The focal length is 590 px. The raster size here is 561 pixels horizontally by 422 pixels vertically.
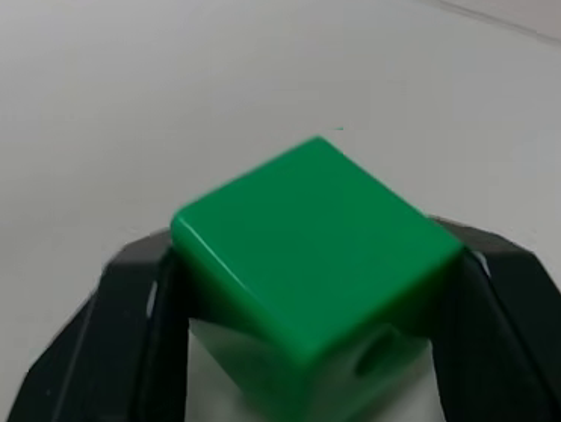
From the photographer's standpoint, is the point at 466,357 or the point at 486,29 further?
the point at 486,29

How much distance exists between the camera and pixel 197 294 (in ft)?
0.280

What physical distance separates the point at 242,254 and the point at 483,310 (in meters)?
0.030

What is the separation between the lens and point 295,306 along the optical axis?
7.2 centimetres

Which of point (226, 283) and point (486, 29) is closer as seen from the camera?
point (226, 283)

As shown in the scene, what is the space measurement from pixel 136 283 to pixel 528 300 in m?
0.046

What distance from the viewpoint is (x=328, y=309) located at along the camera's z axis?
2.85 inches

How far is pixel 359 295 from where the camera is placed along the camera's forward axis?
2.90 inches

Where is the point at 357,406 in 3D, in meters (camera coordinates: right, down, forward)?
(0.012, 0.030, 0.091)

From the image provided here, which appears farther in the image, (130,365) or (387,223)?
(387,223)

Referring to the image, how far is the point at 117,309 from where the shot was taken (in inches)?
2.65

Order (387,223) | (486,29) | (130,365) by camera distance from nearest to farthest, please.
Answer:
(130,365), (387,223), (486,29)

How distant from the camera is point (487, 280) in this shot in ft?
0.239

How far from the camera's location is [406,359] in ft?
0.298

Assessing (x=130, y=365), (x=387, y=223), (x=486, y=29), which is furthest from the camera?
(x=486, y=29)

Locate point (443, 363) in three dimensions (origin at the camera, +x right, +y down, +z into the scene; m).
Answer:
(0.024, 0.022, 0.087)

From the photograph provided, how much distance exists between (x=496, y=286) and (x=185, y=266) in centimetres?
4.1

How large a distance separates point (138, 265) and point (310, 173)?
0.029 metres

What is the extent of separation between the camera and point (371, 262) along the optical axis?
77 millimetres

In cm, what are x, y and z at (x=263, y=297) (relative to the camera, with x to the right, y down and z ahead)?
(-0.2, 1.1, 7.3)

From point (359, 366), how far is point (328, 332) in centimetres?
1.3

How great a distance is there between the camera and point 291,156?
0.092 meters
